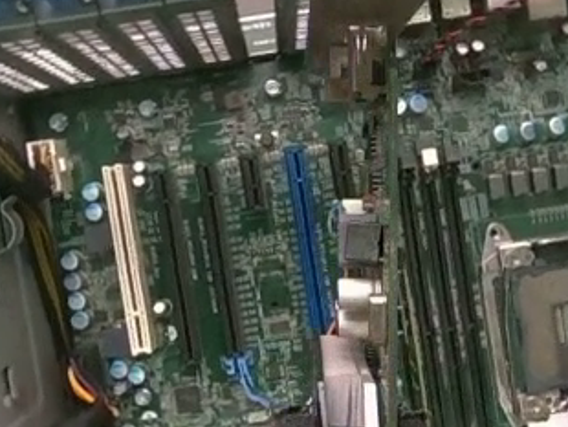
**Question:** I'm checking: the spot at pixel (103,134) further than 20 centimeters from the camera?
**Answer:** yes

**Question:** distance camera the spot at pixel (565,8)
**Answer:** 30.4 centimeters

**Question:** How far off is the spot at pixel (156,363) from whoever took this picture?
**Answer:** 33.5 centimeters

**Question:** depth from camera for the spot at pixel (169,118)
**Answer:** 33.6 centimeters

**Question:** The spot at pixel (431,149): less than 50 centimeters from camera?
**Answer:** yes

